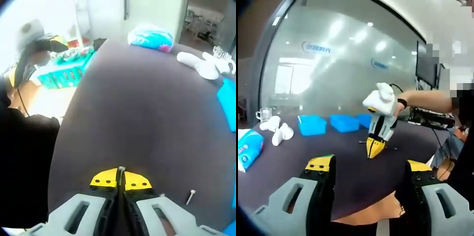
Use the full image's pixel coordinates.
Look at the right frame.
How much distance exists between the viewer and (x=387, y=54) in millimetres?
961

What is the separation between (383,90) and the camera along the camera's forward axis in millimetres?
235

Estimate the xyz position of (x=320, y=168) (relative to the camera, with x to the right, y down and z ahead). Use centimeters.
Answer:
(-3.4, 4.6, 8.3)

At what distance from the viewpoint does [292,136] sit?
1.244 ft

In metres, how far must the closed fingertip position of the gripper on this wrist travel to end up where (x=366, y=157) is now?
0.187

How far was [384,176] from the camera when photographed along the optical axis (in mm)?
209

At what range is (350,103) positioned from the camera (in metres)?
0.888

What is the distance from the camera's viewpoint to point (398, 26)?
922 mm

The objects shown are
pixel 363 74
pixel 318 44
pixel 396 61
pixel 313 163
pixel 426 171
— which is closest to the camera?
pixel 426 171

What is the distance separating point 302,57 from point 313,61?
0.096m

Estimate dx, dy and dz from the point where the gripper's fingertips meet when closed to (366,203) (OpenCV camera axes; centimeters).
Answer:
(-0.4, 10.5, 1.1)

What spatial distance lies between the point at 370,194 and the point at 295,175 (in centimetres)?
16.5

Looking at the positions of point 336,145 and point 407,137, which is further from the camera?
point 407,137

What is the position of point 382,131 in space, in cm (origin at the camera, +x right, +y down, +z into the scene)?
(7.2, 3.8, 28.0)

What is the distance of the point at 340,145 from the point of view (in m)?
0.359

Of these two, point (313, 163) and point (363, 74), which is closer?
point (313, 163)

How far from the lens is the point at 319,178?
71 millimetres

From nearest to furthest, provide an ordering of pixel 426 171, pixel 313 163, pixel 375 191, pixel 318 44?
pixel 426 171 < pixel 313 163 < pixel 375 191 < pixel 318 44

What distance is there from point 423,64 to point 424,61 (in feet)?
0.196

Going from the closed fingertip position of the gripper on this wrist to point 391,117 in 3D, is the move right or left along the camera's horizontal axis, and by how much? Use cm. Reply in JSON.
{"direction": "right", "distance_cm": 7.9}

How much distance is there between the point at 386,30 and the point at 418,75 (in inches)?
27.80

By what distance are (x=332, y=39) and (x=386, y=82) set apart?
704mm

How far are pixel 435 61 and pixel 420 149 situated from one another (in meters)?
1.287

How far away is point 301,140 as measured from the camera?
358mm

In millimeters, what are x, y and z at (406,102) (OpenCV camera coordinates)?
(147, -46, 281)

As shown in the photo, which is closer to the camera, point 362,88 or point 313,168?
point 313,168

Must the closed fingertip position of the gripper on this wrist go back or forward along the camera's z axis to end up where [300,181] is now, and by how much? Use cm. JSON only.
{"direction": "back", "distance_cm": 6.3}
